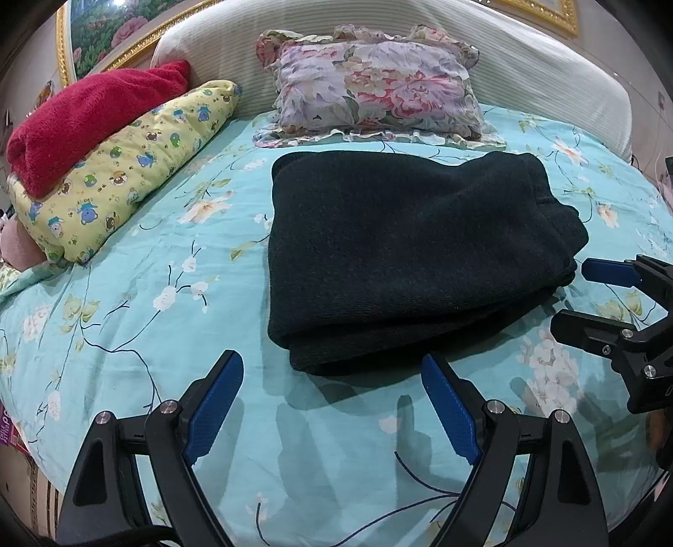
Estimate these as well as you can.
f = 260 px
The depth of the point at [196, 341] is 16.6 centimeters.
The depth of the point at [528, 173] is 15.1 centimeters.
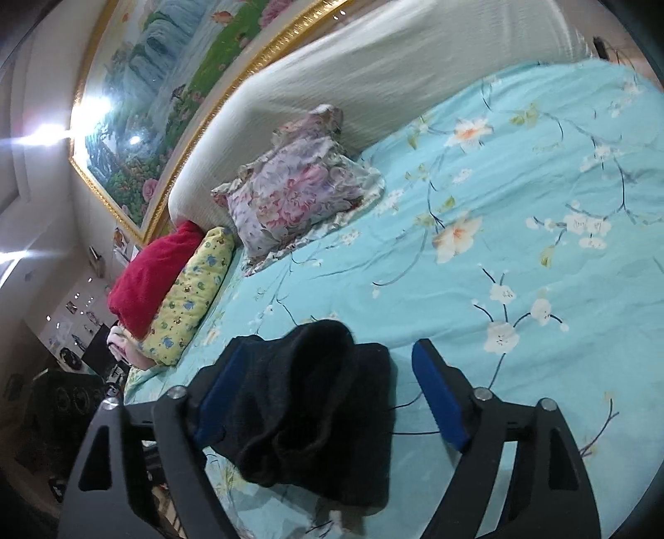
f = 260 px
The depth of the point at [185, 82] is 64.7 centimeters.
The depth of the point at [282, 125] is 52.7 centimeters.
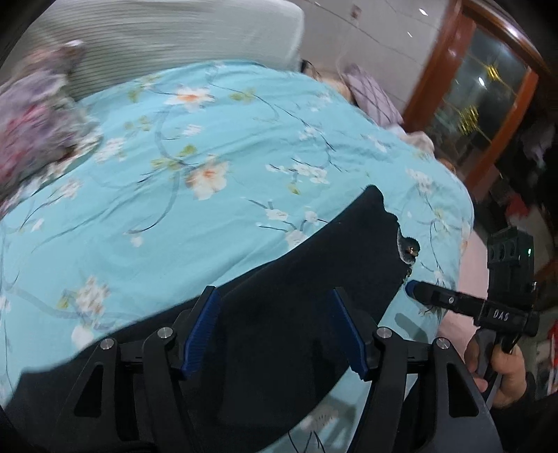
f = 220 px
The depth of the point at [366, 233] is 20.4 centimeters.
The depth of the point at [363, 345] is 7.0 centimeters.
